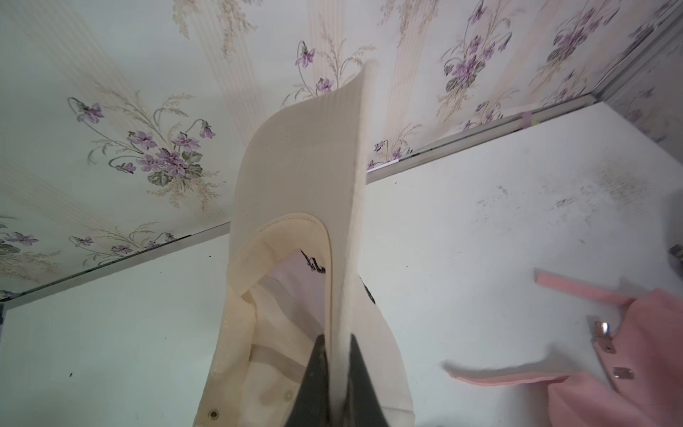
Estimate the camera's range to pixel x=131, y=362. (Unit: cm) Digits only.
29.6
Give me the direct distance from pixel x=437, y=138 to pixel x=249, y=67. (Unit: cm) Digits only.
38.3
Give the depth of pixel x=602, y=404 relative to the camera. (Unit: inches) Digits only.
10.2
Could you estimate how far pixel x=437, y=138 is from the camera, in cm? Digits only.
49.0
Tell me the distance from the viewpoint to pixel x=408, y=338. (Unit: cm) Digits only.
31.3
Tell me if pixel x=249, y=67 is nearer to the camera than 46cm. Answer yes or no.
Yes.
